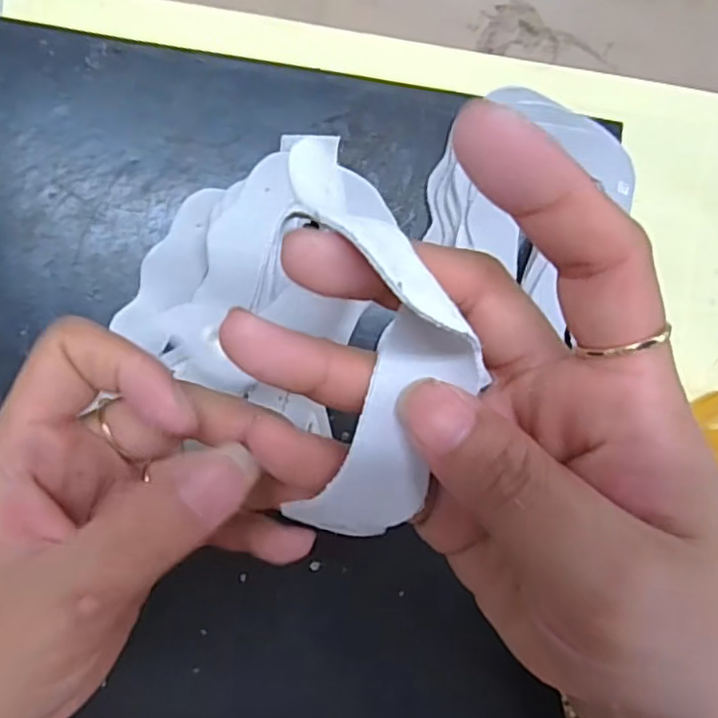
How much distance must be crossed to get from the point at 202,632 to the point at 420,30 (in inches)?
11.78

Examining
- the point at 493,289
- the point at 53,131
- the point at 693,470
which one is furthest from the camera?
the point at 53,131

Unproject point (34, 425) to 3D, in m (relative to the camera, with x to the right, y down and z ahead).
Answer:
(-0.083, 0.017, 0.162)

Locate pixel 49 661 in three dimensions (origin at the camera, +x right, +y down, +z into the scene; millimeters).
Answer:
(-70, 68, 143)

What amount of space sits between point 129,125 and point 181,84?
29 millimetres

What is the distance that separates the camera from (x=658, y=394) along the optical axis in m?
0.133

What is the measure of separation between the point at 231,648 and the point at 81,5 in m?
0.296

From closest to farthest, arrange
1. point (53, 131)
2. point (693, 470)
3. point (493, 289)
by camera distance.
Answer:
point (693, 470), point (493, 289), point (53, 131)

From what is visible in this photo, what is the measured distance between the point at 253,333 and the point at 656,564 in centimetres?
9.4

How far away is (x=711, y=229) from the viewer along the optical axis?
13.23 inches

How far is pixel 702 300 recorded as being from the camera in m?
0.342

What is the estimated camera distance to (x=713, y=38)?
0.332m

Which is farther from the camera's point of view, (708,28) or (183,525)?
(708,28)

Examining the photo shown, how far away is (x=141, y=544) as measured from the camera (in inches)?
5.65

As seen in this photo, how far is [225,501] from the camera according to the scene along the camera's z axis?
15.1cm

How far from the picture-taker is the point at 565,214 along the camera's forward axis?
12.5 cm

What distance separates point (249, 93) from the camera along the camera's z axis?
277mm

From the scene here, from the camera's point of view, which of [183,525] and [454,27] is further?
[454,27]

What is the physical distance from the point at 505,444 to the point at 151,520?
3.19 inches

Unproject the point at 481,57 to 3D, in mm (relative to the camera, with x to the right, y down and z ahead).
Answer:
(60, -148, 314)

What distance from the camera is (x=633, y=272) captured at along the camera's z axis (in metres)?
0.129

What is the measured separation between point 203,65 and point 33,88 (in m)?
0.071

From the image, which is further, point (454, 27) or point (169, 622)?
point (454, 27)
